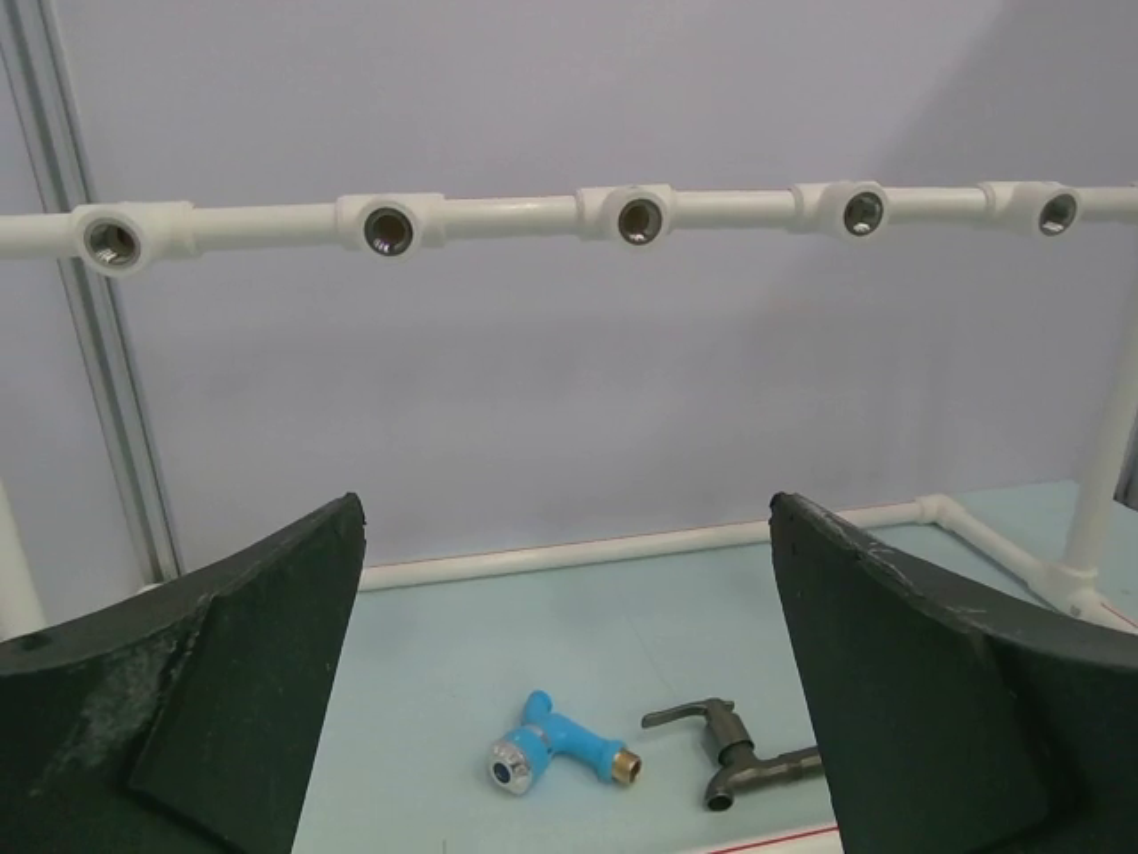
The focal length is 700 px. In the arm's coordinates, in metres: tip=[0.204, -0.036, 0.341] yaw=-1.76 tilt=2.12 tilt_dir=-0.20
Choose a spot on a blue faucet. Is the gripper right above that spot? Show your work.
Blue faucet: at (546, 733)
Going straight down, the gripper lands: below the picture
Gap right in the picture ~ -0.028 m
Gap up in the picture ~ 0.265 m
Picture right, in the arm's axes = (cos(yaw), sin(yaw)) = (cos(-1.76), sin(-1.76)) = (-0.188, -0.982)
Picture up, in the arm's axes = (-sin(yaw), cos(yaw)) = (0.982, -0.188)
Move = gap right * picture right + gap up * picture up = -0.028 * (-0.188, -0.982) + 0.265 * (0.982, -0.188) = (0.265, -0.022) m
New position = tip + move = (0.204, -0.036) + (0.265, -0.022) = (0.469, -0.058) m
Distance to move = sqrt(0.265**2 + (-0.022)**2) = 0.266 m
Lined up (within 0.02 m)? 0.266 >= 0.02, so no
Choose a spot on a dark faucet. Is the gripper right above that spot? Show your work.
Dark faucet: at (744, 773)
Going straight down, the gripper lands: below the picture
Gap right in the picture ~ 0.107 m
Gap up in the picture ~ 0.233 m
Picture right, in the arm's axes = (cos(yaw), sin(yaw)) = (cos(-1.76), sin(-1.76)) = (-0.188, -0.982)
Picture up, in the arm's axes = (-sin(yaw), cos(yaw)) = (0.982, -0.188)
Move = gap right * picture right + gap up * picture up = 0.107 * (-0.188, -0.982) + 0.233 * (0.982, -0.188) = (0.209, -0.149) m
New position = tip + move = (0.204, -0.036) + (0.209, -0.149) = (0.413, -0.185) m
Distance to move = sqrt(0.209**2 + (-0.149)**2) = 0.257 m
Lined up (within 0.02 m)? 0.257 >= 0.02, so no
